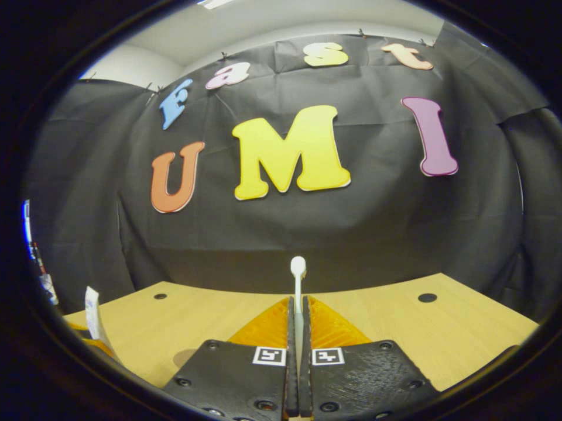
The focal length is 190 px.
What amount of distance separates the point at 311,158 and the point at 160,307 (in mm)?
716

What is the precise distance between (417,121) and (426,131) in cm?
4.3

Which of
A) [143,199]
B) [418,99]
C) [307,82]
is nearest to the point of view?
[418,99]

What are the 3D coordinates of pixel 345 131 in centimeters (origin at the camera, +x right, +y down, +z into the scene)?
(18.7, -27.6, 49.9)

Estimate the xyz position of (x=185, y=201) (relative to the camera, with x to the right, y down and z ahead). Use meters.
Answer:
(-0.352, -0.039, 0.624)

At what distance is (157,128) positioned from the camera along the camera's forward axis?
0.716 meters

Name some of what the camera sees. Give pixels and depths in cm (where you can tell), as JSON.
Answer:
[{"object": "toothbrush", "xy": [298, 273], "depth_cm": 16.2}, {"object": "toothpaste tube", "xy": [91, 304]}]

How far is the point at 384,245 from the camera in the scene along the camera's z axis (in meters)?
0.468

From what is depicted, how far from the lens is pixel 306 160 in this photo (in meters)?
0.530

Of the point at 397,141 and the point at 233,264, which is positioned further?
the point at 233,264

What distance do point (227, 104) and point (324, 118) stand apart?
0.399 m

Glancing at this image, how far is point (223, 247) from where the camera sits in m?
0.570

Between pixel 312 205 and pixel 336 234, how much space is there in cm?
11.5

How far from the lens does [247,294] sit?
0.558 metres

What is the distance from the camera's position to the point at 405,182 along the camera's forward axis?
0.435 m

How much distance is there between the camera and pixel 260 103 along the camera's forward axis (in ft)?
1.923

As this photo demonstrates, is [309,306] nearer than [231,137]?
Yes

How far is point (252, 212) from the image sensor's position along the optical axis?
21.93 inches
